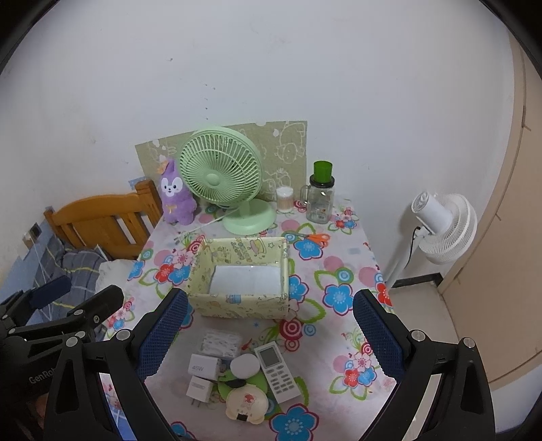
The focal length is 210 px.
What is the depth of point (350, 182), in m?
0.703
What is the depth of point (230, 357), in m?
0.338
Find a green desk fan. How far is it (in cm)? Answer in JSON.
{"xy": [219, 161], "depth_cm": 42.1}
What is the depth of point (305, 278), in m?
0.492
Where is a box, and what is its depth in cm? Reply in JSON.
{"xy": [270, 251], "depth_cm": 48.5}
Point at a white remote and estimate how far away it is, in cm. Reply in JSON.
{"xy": [279, 377], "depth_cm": 30.7}
